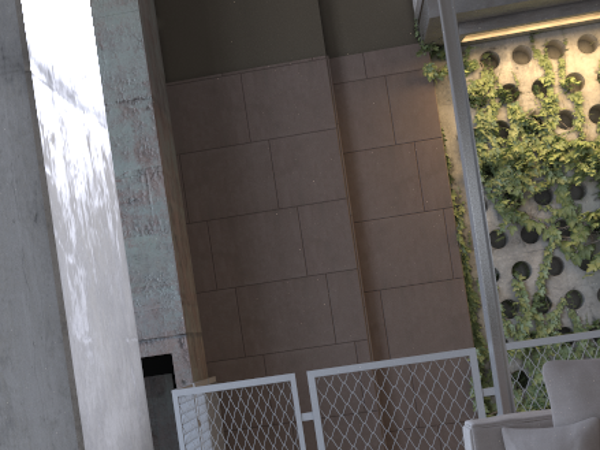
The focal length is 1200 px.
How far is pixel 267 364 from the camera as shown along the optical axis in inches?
333

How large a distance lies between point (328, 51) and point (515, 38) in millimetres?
1333

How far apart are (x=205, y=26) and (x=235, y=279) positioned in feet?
6.01

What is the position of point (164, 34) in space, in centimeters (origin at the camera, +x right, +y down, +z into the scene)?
(-98, -136, 871)

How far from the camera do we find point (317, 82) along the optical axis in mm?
8622

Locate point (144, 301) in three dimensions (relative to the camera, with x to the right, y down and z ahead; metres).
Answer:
(-1.02, 0.50, 7.74)

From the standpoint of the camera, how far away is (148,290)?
25.4 ft

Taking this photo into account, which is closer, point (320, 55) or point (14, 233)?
point (14, 233)

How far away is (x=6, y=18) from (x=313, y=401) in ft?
16.6

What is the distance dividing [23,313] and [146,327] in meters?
6.23

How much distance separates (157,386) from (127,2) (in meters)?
2.53

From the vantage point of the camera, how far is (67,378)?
5.07 ft

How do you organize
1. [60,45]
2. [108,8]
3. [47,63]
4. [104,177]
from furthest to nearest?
[108,8]
[104,177]
[60,45]
[47,63]

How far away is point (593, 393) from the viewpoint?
423cm

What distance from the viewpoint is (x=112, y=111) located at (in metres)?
7.86

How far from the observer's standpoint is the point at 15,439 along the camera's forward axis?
1.54 m

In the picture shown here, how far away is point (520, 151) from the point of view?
8662mm

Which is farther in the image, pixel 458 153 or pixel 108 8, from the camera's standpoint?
pixel 458 153

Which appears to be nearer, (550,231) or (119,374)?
(119,374)

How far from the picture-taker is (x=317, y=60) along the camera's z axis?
8.63 meters

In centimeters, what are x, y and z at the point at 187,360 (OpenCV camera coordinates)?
(-73, 88, 770)

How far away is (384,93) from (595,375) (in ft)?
15.5

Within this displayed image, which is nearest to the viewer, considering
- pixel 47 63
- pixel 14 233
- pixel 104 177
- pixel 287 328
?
pixel 14 233
